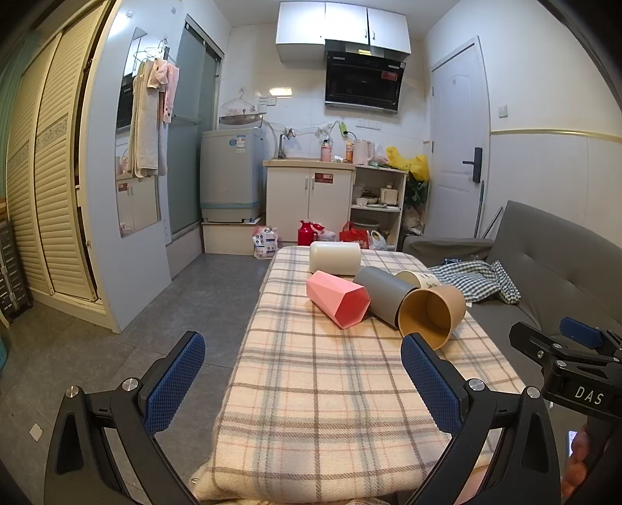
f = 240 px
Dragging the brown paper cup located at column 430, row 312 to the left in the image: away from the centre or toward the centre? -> toward the centre
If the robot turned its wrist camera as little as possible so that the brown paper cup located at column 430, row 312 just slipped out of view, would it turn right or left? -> left
